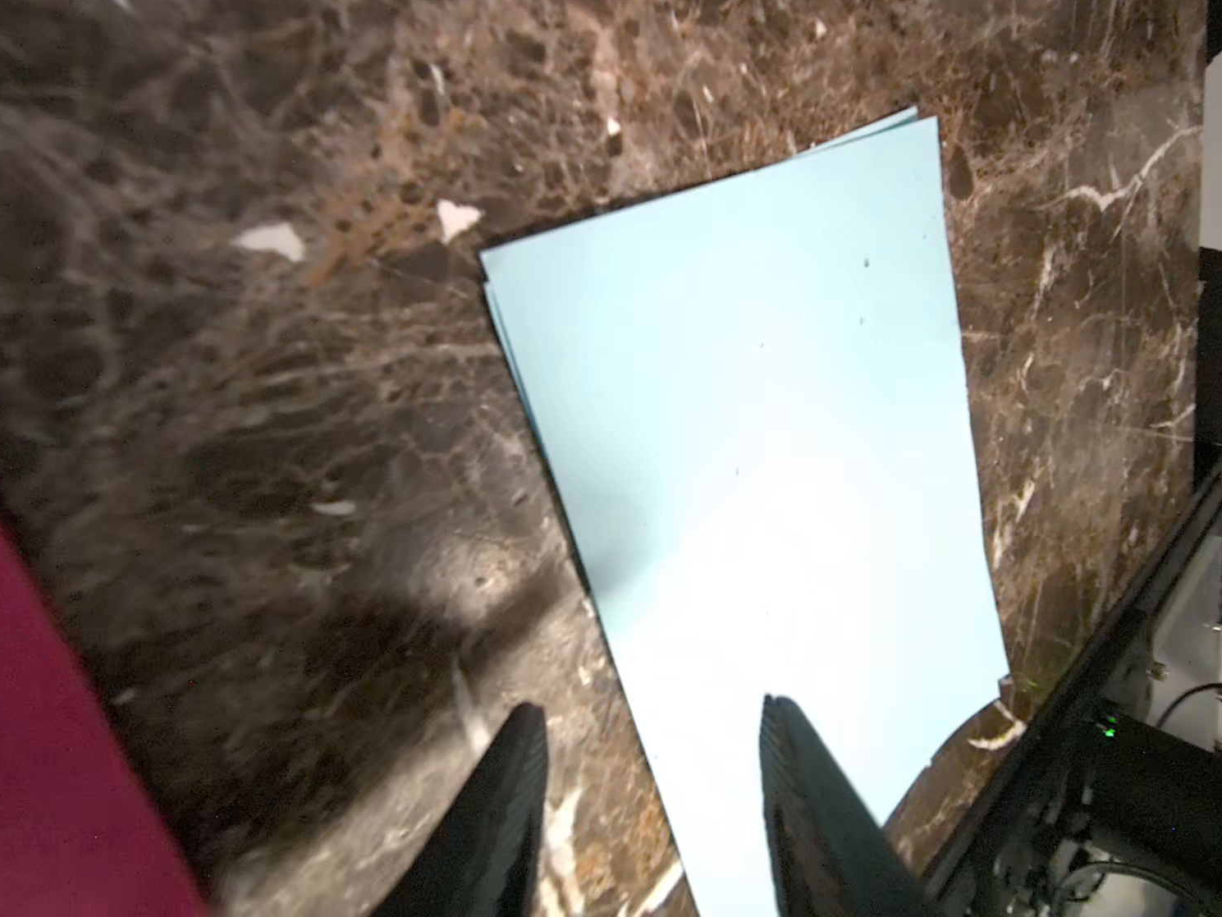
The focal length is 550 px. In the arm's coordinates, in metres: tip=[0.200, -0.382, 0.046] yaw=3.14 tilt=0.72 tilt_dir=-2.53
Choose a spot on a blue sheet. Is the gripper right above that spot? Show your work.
Blue sheet: pixel (728, 327)
Spot straight below the gripper: (566, 649)
Gap right in the picture ≈ 0.044 m
Gap up in the picture ≈ 0.066 m
Picture right, in the arm's axes = (cos(yaw), sin(yaw)) = (cos(3.14), sin(3.14)) = (-1.000, 0.002)
Picture up, in the arm's axes = (-sin(yaw), cos(yaw)) = (-0.002, -1.000)
Move = gap right × picture right + gap up × picture up = 0.044 × (-1.000, 0.002) + 0.066 × (-0.002, -1.000) = (-0.044, -0.066) m
Goal = tip + move = (0.200, -0.382) + (-0.044, -0.066) = (0.156, -0.448) m
Length of the move = √((-0.044)² + (-0.066)²) = 0.079 m
Lined up (within 0.02 m)? 0.079 ≥ 0.02, so no
